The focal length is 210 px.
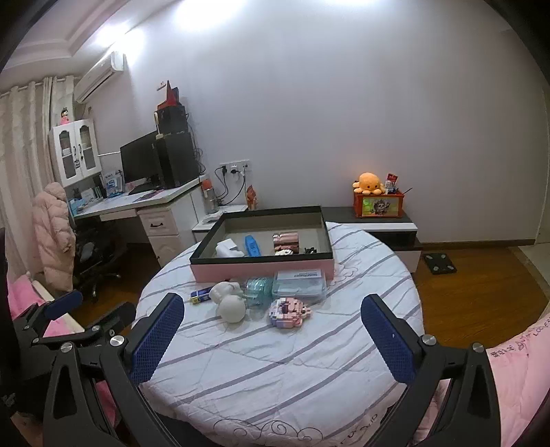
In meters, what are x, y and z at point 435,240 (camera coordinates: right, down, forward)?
(1.401, 0.040, 1.414)

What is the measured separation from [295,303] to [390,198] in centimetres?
117.0

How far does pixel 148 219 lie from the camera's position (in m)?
1.23

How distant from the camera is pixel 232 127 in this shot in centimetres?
138.0

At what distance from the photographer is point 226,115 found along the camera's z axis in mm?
1340

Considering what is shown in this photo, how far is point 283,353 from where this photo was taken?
256 mm

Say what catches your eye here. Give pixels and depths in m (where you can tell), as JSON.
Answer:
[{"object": "pink brick toy", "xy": [288, 311], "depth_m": 0.302}, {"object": "clear case", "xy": [299, 282]}, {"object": "orange plush", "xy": [370, 182], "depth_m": 1.175}, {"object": "striped white cloth", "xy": [275, 361], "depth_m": 0.246}]

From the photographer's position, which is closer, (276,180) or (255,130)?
(255,130)

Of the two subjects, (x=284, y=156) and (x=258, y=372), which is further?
(x=284, y=156)

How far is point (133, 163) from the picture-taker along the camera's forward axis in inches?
58.29

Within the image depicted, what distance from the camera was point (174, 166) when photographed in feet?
4.17

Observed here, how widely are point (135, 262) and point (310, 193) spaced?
189.2 cm

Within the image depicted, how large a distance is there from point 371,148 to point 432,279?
102.9cm

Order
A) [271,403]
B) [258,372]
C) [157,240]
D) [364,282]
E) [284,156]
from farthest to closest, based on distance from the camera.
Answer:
[284,156]
[157,240]
[364,282]
[258,372]
[271,403]

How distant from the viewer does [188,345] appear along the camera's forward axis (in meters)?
0.28

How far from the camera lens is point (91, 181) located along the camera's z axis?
179.9 centimetres

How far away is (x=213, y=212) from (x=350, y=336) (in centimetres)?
146.0

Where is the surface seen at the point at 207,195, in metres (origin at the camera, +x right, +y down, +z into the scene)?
(-0.472, -0.305, 1.523)
